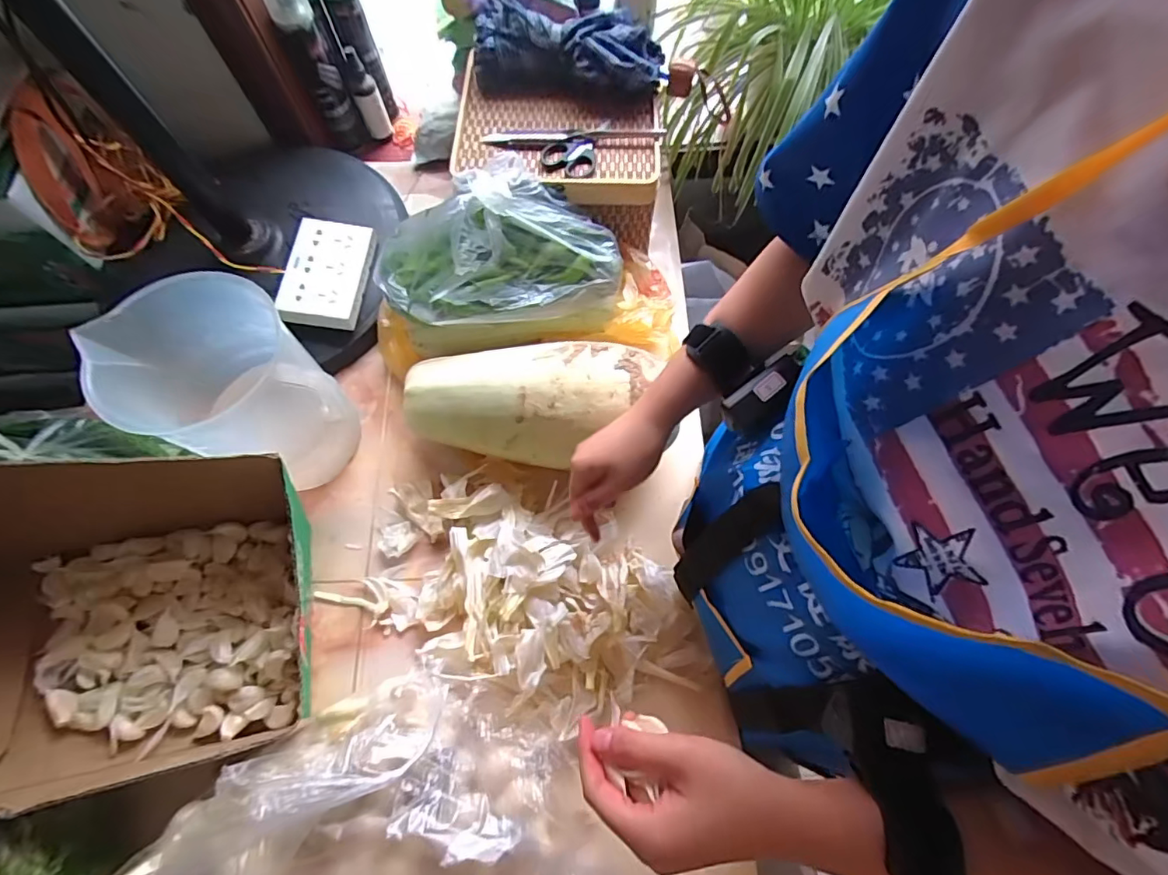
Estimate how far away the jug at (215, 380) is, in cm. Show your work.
Edges: (70, 331), (360, 428)
Real size ≈ 31.5 cm
Apparent size = √((360 − 70)² + (428 − 331)²) = 306 px
Focal length ≈ 520 px
Distance from the camera = focal length × real size / apparent size = 520 × 31.5 / 306 = 53.5 cm
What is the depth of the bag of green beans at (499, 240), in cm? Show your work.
Edges: (378, 259), (623, 259)
Real size ≈ 26.7 cm
Apparent size = 623 − 378 = 245 px
Distance from the camera = focal length × real size / apparent size = 520 × 26.7 / 245 = 56.7 cm
